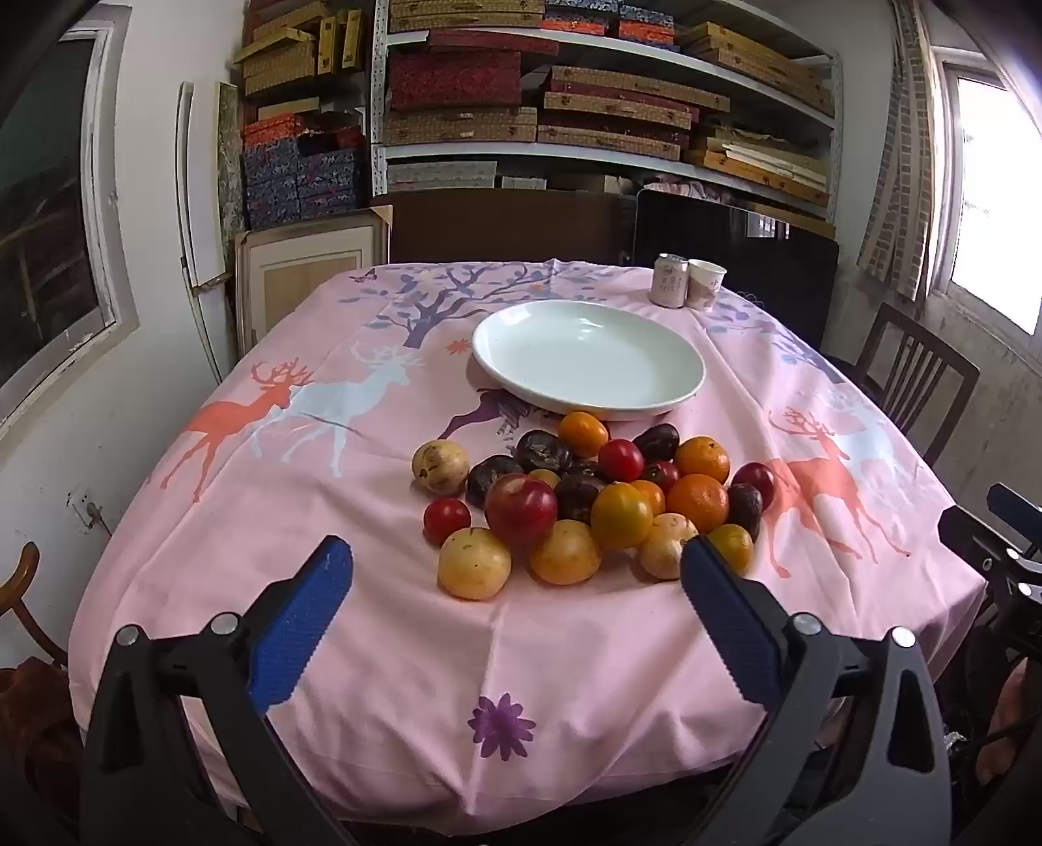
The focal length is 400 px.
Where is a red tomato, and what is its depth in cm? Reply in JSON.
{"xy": [447, 515], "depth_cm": 24.2}
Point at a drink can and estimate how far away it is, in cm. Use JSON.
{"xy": [667, 292], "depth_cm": 64.3}
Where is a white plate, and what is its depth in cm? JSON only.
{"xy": [566, 356], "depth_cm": 45.8}
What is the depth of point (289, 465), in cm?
28.4
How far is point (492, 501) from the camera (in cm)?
21.7
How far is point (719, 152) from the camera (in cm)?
108.2
